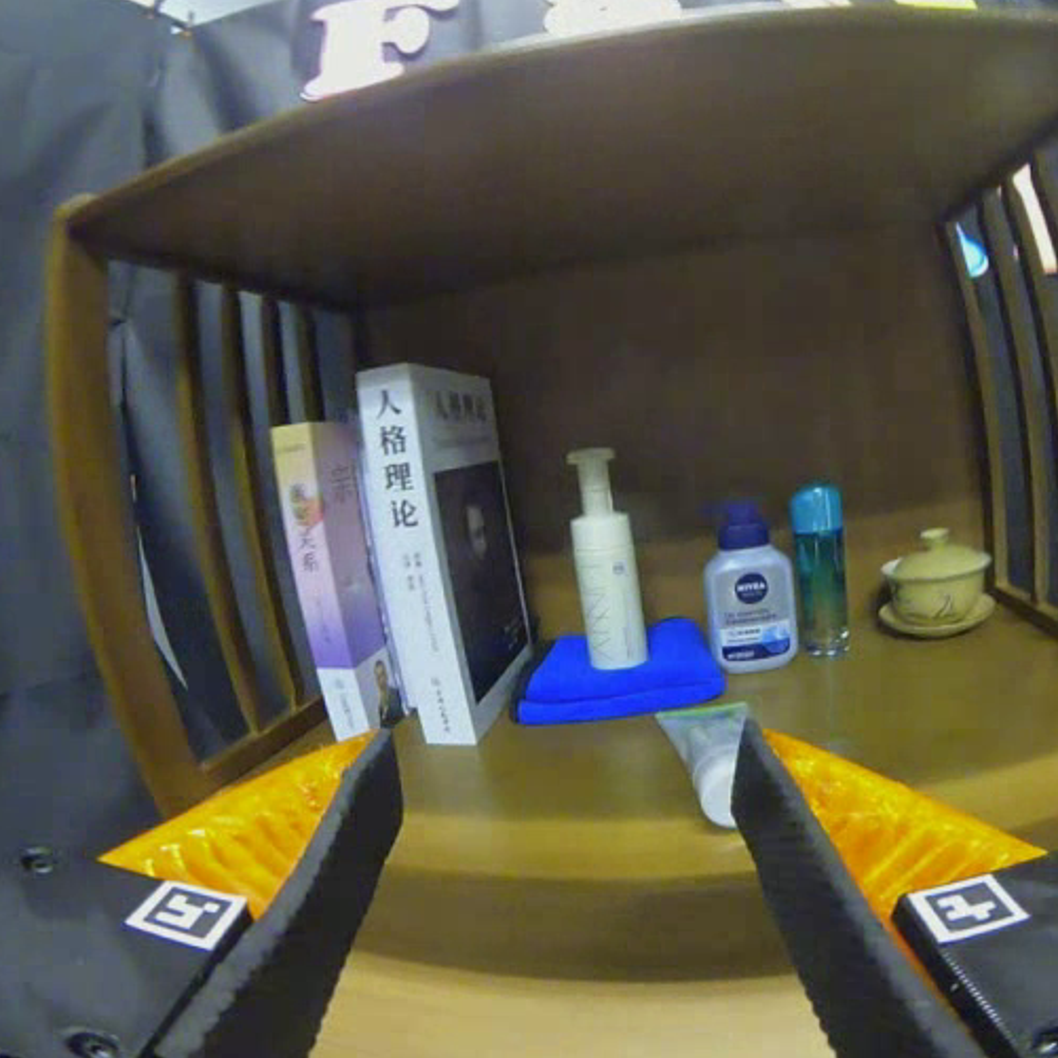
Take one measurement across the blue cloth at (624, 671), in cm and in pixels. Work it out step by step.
Real size: about 12.9 cm
Edge pixels: (523, 689), (711, 656)
Size in pixels = sqrt((711 - 523)^2 + (689 - 656)^2) = 191 px
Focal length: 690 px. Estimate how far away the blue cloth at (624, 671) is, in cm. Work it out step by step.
Distance = focal length * real size / size in pixels = 690 * 12.9 / 191 = 46.6 cm
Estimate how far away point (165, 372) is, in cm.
83.1
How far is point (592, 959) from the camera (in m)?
0.19
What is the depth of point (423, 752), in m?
0.40
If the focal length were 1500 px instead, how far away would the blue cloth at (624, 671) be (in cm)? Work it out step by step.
Distance = focal length * real size / size in pixels = 1500 * 12.9 / 191 = 101.3 cm
